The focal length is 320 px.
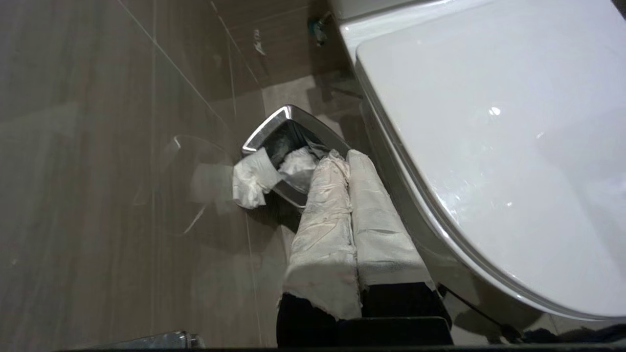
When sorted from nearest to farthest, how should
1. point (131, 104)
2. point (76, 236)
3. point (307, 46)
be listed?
point (76, 236), point (131, 104), point (307, 46)

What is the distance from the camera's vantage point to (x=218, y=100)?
0.657 metres

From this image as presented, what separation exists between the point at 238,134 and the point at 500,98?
52.1 centimetres

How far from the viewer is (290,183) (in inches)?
25.57

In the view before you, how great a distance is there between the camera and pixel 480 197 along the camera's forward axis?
419 mm

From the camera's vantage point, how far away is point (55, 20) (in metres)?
0.283

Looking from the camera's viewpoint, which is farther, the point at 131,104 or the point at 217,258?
the point at 217,258

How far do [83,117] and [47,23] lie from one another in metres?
0.083

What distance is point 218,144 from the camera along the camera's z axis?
603mm

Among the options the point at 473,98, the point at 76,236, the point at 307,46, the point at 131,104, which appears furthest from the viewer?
the point at 307,46

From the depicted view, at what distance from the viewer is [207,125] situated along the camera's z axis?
0.570 m

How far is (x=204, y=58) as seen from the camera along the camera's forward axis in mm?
631

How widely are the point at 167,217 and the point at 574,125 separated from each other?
0.544 m

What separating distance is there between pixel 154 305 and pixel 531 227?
447 millimetres

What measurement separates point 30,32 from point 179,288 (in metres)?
0.279

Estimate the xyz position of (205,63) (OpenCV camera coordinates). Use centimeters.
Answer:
(-21.2, -23.2, 63.0)

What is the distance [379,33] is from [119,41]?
0.415 m

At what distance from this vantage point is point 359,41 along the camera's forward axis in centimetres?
57.2

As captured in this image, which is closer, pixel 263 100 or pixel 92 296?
pixel 92 296

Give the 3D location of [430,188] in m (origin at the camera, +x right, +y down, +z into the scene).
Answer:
(0.163, 0.012, 0.438)

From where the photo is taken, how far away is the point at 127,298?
290 mm

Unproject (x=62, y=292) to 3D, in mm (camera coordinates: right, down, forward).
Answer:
(-182, 81, 230)

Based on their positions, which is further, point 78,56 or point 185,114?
point 185,114
